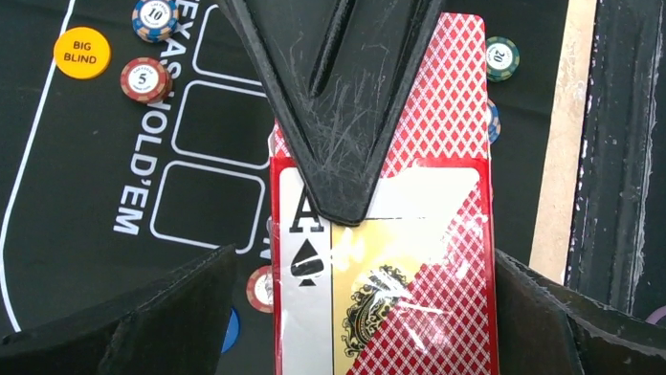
> Looking at this photo directly, which side of the picture is the orange BIG BLIND disc on, left or right?
A) right B) left
B
> A person stands across from the camera looking straight at it. To that person, is the orange BIG BLIND disc on the right or left side of the pack?
A) right B) left
A
